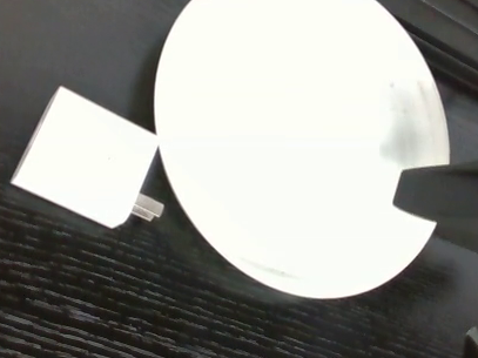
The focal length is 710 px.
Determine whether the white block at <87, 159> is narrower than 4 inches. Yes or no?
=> yes
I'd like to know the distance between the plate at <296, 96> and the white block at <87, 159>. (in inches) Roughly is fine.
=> Somewhere around 6 inches.
